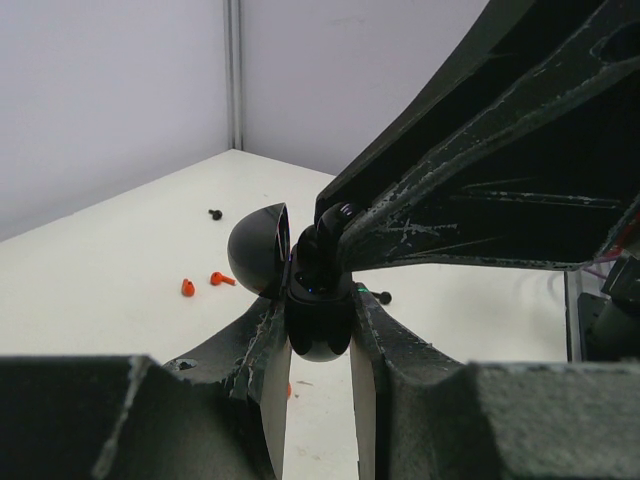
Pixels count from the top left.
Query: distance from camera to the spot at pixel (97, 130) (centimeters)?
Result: Roughly 62.3 centimetres.
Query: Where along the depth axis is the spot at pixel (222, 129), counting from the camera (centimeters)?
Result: It's roughly 89.0 centimetres from the lens.
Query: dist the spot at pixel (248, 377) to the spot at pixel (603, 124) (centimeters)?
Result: ~10.0 centimetres
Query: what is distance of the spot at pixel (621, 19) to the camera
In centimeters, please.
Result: I'd estimate 8.2 centimetres.
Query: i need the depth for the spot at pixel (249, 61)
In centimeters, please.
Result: Close to 83.6 centimetres.
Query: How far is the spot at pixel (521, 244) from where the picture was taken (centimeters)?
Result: I'd estimate 11.4 centimetres.
